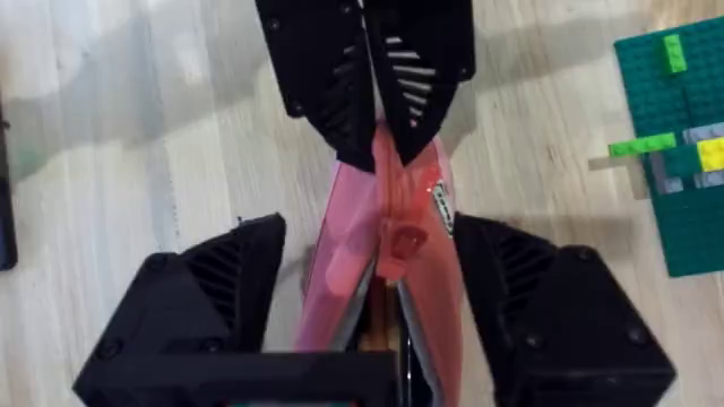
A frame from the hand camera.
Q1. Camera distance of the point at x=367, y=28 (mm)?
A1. 179mm.

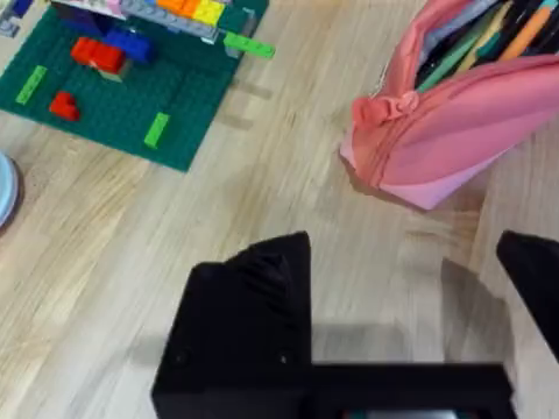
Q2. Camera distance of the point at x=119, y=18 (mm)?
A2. 286mm.

